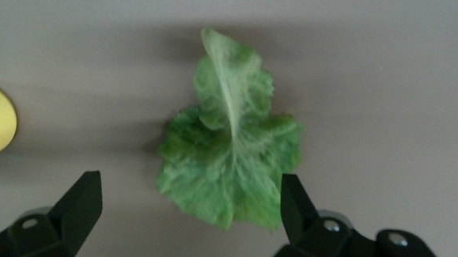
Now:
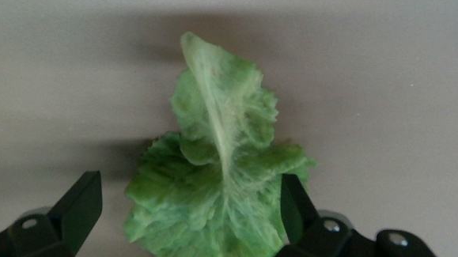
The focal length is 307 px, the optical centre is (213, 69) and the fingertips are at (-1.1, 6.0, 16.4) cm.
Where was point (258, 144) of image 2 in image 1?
[258, 112]
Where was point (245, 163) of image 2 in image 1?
[249, 127]
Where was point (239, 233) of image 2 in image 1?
[245, 185]
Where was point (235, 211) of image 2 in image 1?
[241, 167]
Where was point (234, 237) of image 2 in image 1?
[241, 190]
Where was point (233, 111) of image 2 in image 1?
[239, 86]
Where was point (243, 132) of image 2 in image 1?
[247, 103]
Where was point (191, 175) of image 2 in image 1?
[208, 138]
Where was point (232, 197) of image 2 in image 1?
[239, 155]
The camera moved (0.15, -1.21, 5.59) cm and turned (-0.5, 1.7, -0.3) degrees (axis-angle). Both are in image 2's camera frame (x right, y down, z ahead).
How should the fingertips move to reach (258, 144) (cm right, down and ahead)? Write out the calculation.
Match in image 1: (258, 112)
Lens distortion: small
With the camera's turn undone = (258, 112) rotated by (0.5, -1.7, 0.3) degrees = (248, 109)
Parallax in y = 109 - 144 = -35 px
Pixels from centre = 109 - 69 = 40 px
Depth = (focal length * move down - pixels from centre * move ahead) / parallax = (307 * (-1.21) - 40 * 5.59) / (-35) = (-371.47 - 223.6) / (-35) = -595.07 / (-35) = 17.0 cm
Right of the camera = (x - centre x) * depth / focal length = (258 - 213) * 17.0 / 307 = 2.5 cm
Down from the camera = (y - centre y) * depth / focal length = (144 - 69) * 17.0 / 307 = 4.2 cm
From the fingertips = (right, down, depth) - fingertips = (2.5, 4.2, 17.0) - (-1.1, 6.0, 16.4) = (3.6, -1.8, 0.6) cm
Would the fingertips close on that exact spot? maybe
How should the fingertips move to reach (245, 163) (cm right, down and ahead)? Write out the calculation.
Match in image 1: (249, 127)
Lens distortion: small
With the camera's turn undone = (249, 127) rotated by (0.5, -1.7, 0.3) degrees = (239, 124)
Parallax in y = 124 - 163 = -39 px
Pixels from centre = 124 - 69 = 55 px
Depth = (focal length * move down - pixels from centre * move ahead) / parallax = (307 * (-1.21) - 55 * 5.59) / (-39) = (-371.47 - 307.45) / (-39) = -678.92 / (-39) = 17.4 cm
Right of the camera = (x - centre x) * depth / focal length = (245 - 213) * 17.4 / 307 = 1.8 cm
Down from the camera = (y - centre y) * depth / focal length = (163 - 69) * 17.4 / 307 = 5.3 cm
From the fingertips = (right, down, depth) - fingertips = (1.8, 5.3, 17.4) - (-1.1, 6.0, 16.4) = (2.9, -0.7, 1.0) cm
Would the fingertips close on that exact spot? maybe
